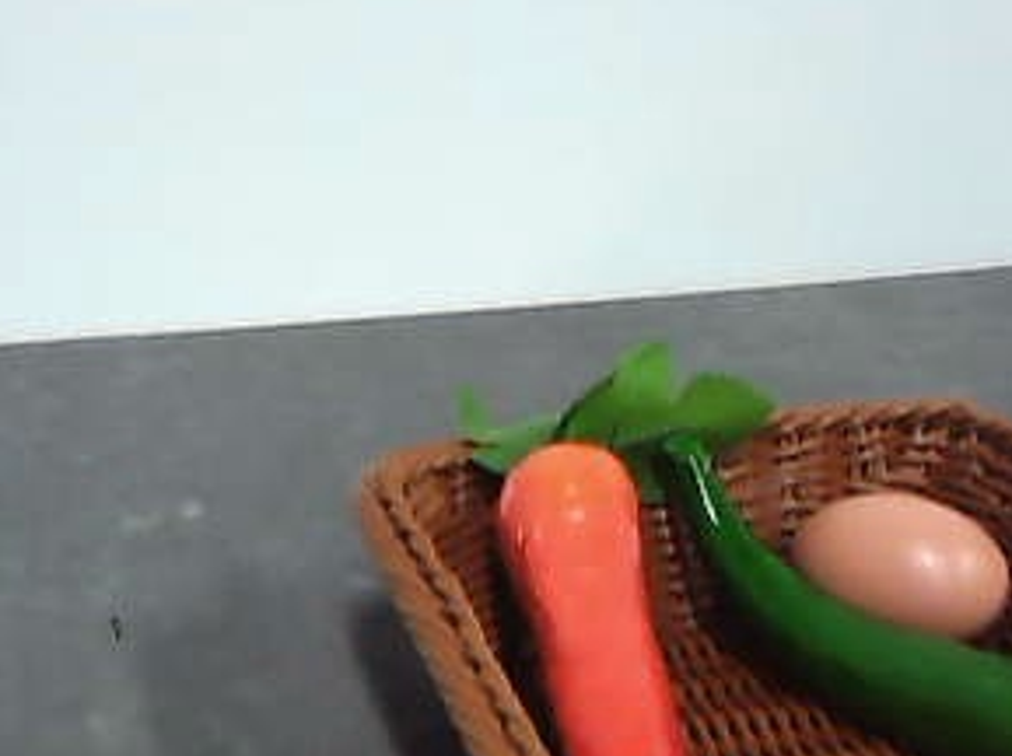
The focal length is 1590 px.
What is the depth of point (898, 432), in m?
0.48
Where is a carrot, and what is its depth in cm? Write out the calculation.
Location: (569, 516)
Endpoints: (549, 695), (666, 673)
Size in the image = √((666 - 549)² + (695 - 673)²) = 119 px
Actual size ≈ 2.9 cm
Distance from the camera = focal length · actual size / size in the image = 1590 · 2.9 / 119 = 38.7 cm
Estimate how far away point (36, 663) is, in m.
0.47
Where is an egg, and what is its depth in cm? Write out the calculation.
Location: (901, 558)
Endpoints: (806, 524), (1006, 591)
Size in the image = √((1006 - 806)² + (591 - 524)²) = 211 px
Actual size ≈ 5.5 cm
Distance from the camera = focal length · actual size / size in the image = 1590 · 5.5 / 211 = 41.4 cm
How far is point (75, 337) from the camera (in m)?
0.74
